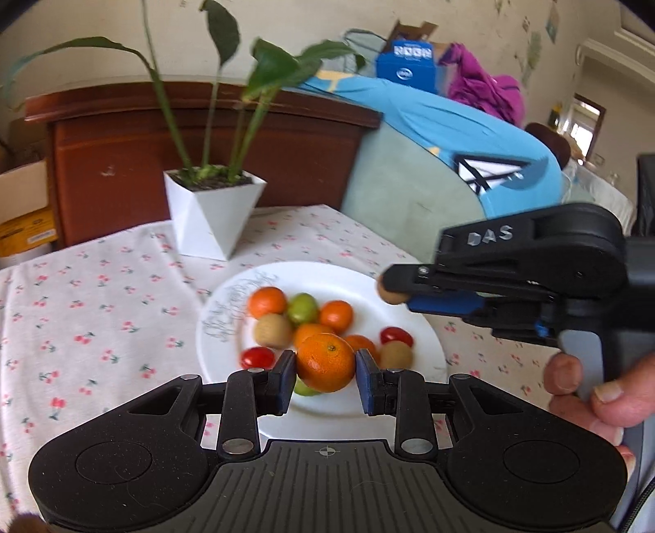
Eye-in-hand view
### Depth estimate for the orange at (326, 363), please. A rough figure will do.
About 13 cm.

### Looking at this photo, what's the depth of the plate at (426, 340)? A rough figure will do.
About 26 cm.

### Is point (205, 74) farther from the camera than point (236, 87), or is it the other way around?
Point (205, 74).

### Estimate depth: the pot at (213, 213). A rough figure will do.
About 27 cm.

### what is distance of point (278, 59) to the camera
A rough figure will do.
About 12 cm.

